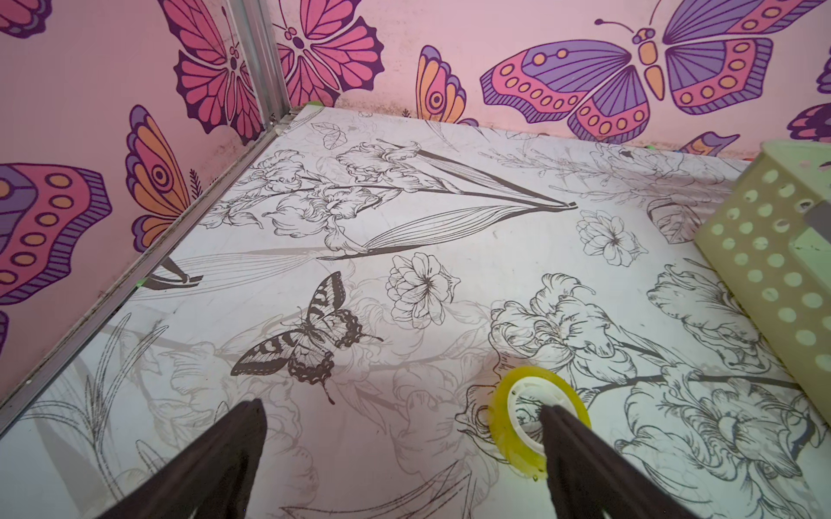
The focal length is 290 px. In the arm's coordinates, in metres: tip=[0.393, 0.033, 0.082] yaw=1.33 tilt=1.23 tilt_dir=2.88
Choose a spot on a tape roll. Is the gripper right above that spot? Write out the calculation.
Tape roll: pixel (529, 386)
Spot straight below the gripper: (401, 466)
Error right in the picture ~ 0.072 m
Error up in the picture ~ 0.033 m
Picture right, in the arm's axes = (cos(yaw), sin(yaw)) = (cos(1.33), sin(1.33)) = (0.238, 0.971)
Picture up, in the arm's axes = (-sin(yaw), cos(yaw)) = (-0.971, 0.238)
Move = error right * picture right + error up * picture up = 0.072 * (0.238, 0.971) + 0.033 * (-0.971, 0.238) = (-0.015, 0.078) m
Goal = tip + move = (0.393, 0.033) + (-0.015, 0.078) = (0.378, 0.111) m
Distance to move = sqrt((-0.015)**2 + 0.078**2) = 0.079 m
Lined up (within 0.02 m)? 0.079 >= 0.02, so no
